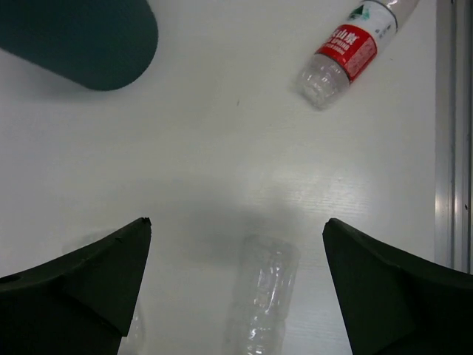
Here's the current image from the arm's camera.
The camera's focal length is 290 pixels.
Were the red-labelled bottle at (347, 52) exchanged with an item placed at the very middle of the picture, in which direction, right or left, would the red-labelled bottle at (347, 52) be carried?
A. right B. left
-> B
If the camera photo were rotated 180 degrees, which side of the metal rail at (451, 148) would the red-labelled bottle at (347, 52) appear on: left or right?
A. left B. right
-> B
